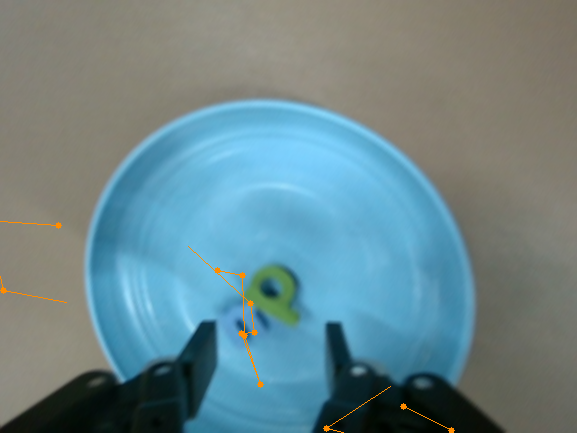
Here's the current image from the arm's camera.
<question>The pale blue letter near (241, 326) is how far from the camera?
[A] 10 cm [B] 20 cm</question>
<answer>B</answer>
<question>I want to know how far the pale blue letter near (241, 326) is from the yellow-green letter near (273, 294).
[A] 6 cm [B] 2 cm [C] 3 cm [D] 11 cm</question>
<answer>C</answer>
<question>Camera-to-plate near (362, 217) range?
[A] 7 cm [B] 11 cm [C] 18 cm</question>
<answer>C</answer>
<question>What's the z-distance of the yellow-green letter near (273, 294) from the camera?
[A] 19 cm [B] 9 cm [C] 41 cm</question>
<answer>A</answer>
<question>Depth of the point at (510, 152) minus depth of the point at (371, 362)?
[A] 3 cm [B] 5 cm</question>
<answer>B</answer>
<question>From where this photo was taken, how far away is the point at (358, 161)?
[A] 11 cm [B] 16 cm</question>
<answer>B</answer>
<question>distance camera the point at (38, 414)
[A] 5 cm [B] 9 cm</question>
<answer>B</answer>
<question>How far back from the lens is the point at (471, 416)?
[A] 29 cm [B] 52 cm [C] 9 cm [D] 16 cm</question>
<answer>C</answer>
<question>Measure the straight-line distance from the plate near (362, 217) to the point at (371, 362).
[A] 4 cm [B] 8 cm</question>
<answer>B</answer>
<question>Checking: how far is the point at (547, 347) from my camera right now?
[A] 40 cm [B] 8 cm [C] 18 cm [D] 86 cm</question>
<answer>C</answer>
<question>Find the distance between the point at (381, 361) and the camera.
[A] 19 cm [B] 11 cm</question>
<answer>A</answer>
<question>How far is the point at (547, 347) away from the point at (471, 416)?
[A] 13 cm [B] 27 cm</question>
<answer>A</answer>
